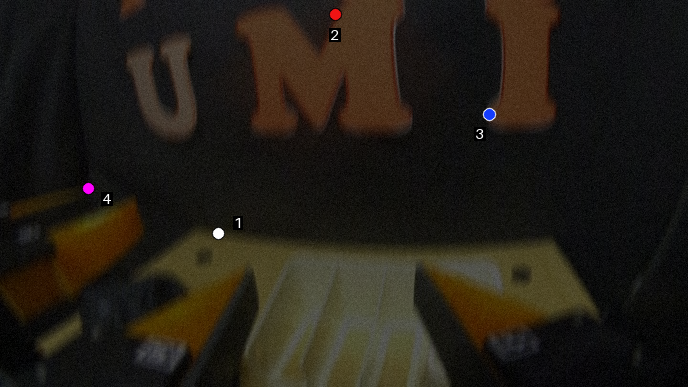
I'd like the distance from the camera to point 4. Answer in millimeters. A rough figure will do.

around 914 mm

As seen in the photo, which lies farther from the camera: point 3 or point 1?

point 1

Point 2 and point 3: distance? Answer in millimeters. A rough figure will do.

around 364 mm

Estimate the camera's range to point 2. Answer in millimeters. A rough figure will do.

around 485 mm

